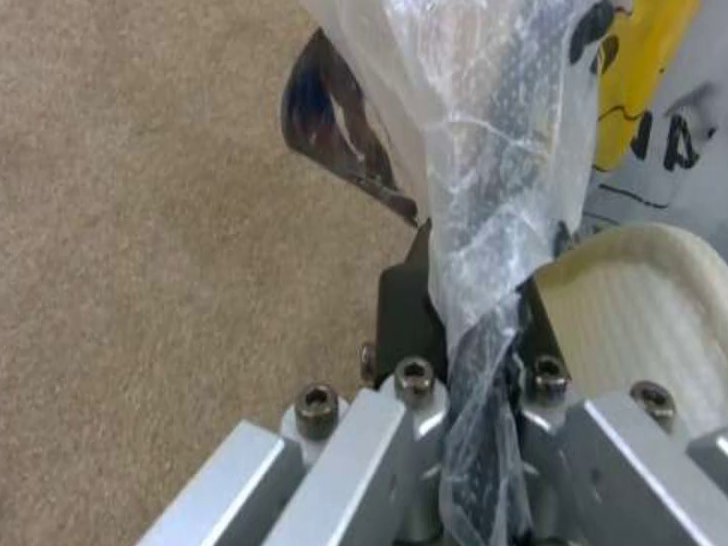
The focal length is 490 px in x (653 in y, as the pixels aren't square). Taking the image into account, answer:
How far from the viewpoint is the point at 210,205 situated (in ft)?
1.249

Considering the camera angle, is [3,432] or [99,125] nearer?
[3,432]

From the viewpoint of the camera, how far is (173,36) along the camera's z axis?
410 mm

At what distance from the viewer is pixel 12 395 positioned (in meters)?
0.334

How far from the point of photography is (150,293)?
1.181 ft

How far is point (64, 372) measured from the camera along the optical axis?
0.341 metres

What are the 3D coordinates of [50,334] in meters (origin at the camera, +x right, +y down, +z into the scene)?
(-0.211, 0.031, 0.345)

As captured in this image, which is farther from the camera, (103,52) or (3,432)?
(103,52)

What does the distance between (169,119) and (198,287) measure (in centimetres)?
10.7

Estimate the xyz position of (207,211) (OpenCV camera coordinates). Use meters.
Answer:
(-0.118, -0.035, 0.379)

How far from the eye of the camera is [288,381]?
14.07 inches

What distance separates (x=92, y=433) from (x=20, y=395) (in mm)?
49

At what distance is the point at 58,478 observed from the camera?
32.6 centimetres

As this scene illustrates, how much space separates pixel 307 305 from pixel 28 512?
0.198 metres

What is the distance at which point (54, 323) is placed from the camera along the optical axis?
0.347m

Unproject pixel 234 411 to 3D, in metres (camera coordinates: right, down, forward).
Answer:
(-0.089, 0.072, 0.348)

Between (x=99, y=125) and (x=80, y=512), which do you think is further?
(x=99, y=125)

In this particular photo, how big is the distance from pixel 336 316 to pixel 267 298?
0.052 metres

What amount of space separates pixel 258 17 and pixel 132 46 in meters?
0.102

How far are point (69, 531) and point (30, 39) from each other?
0.278 m

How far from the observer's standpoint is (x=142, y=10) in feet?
1.353
